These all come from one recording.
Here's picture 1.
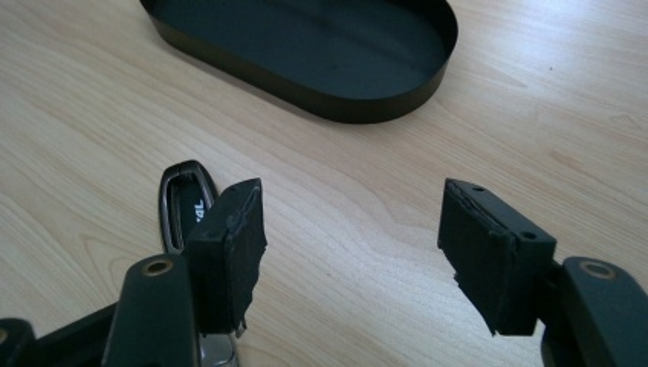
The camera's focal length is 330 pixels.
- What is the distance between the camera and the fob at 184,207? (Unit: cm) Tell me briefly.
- I'd say 22.0 cm.
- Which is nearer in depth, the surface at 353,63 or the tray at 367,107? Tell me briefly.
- The tray at 367,107 is closer.
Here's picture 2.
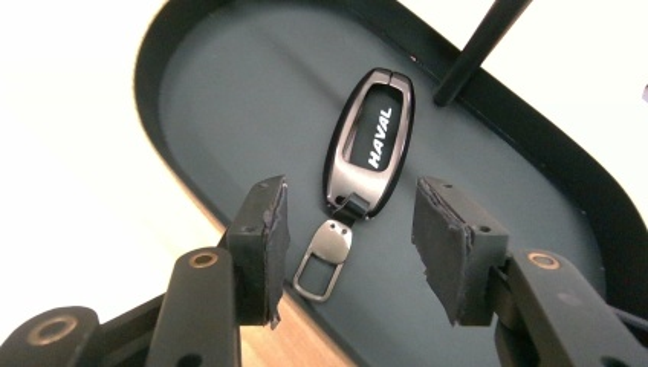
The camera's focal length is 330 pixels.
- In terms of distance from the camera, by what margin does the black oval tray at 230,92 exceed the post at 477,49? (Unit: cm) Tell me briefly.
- It's 5.5 cm deeper.
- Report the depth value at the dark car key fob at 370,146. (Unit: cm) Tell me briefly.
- Close to 18.3 cm.
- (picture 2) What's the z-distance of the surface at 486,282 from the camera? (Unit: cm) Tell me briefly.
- Its depth is about 7.2 cm.
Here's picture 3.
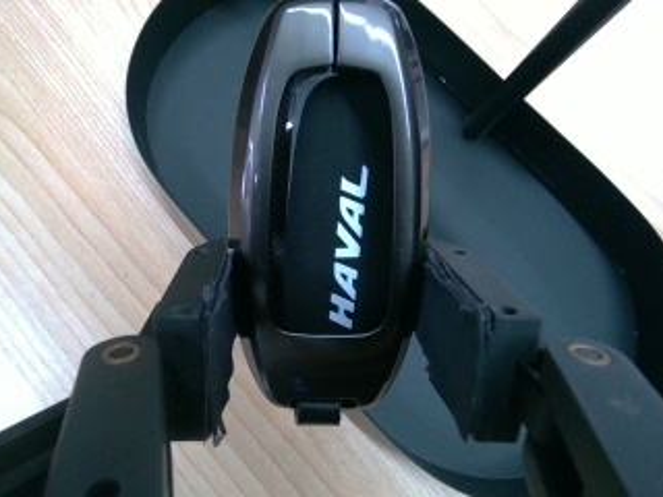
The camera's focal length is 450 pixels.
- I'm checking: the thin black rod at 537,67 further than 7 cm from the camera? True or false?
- true
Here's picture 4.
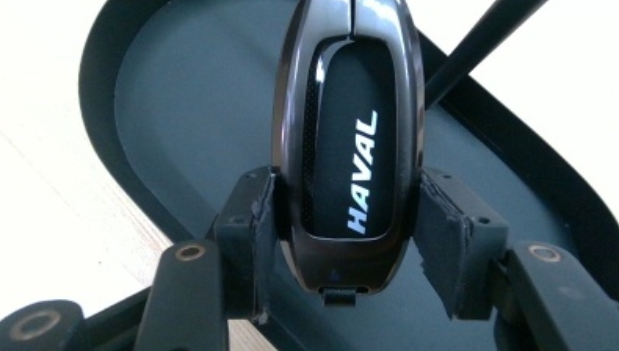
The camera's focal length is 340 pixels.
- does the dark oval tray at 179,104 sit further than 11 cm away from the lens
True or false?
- true
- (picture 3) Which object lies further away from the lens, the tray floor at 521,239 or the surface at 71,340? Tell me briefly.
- The tray floor at 521,239 is the more distant one.
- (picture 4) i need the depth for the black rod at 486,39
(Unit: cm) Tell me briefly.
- Roughly 11.8 cm.
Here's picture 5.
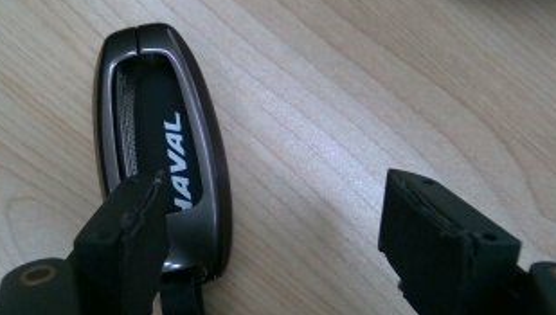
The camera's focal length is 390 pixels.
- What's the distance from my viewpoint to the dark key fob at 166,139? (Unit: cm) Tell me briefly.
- Depth: 12.6 cm.
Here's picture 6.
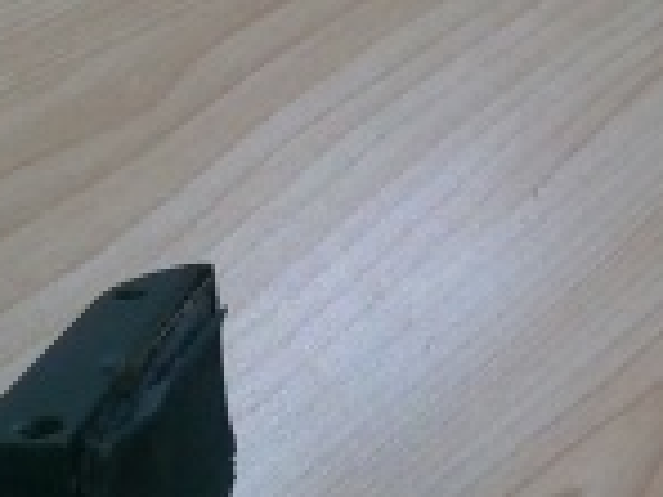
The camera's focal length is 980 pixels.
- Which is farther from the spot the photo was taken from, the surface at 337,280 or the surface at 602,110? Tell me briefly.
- Farther: the surface at 602,110
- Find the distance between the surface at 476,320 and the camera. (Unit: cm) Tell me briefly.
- The camera is 20.2 cm from the surface at 476,320.
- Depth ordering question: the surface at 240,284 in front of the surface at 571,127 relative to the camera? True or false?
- true
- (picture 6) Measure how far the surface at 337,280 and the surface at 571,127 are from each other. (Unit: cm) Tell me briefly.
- Roughly 7.6 cm in a straight line.
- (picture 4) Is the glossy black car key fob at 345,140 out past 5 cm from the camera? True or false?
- true
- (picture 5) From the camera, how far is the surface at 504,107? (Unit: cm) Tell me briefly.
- 15.0 cm from the camera.
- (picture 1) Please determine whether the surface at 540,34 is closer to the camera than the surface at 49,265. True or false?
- false
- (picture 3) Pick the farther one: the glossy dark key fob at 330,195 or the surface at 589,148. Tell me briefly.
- The surface at 589,148, it's more distant.
